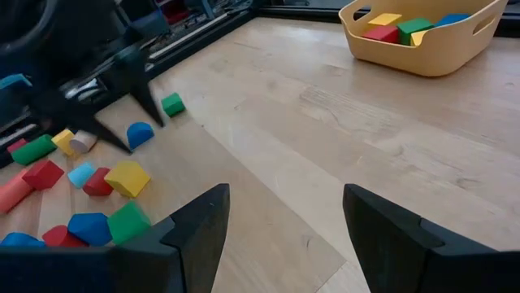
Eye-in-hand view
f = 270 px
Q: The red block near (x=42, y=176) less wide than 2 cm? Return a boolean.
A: false
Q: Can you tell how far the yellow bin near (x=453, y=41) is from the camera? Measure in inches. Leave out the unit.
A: 9.5
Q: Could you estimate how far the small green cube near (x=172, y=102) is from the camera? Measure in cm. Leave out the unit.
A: 40.9
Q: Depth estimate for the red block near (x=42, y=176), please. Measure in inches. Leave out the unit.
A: 14.8
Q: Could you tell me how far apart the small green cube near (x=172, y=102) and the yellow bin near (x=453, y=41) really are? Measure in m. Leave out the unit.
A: 0.357
